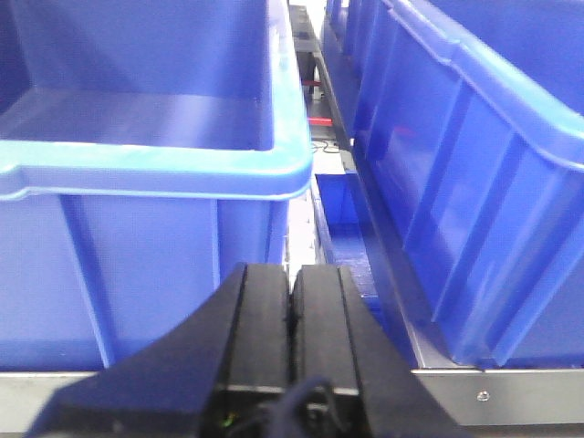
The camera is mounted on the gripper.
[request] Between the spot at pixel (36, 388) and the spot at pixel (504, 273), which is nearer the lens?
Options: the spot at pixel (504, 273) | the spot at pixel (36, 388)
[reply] the spot at pixel (504, 273)
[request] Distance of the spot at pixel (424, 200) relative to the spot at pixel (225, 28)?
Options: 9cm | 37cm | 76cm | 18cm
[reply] 37cm
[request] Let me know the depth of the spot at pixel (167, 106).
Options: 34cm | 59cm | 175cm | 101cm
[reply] 59cm
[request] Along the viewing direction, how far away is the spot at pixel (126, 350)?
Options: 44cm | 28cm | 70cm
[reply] 28cm
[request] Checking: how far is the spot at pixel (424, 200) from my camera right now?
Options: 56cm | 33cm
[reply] 33cm
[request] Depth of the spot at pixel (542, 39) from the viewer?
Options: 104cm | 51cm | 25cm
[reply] 51cm
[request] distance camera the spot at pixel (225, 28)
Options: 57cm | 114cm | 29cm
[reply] 57cm
